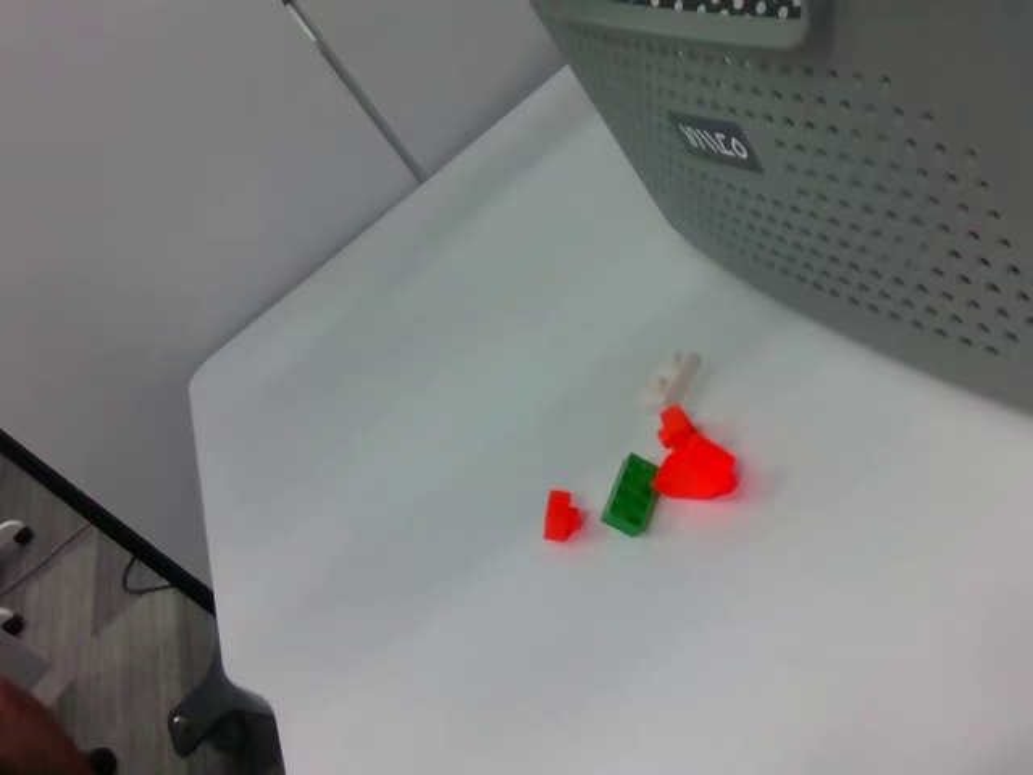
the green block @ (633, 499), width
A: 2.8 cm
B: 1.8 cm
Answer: B
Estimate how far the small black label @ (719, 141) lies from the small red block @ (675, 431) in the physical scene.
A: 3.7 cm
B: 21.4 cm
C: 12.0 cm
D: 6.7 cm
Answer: C
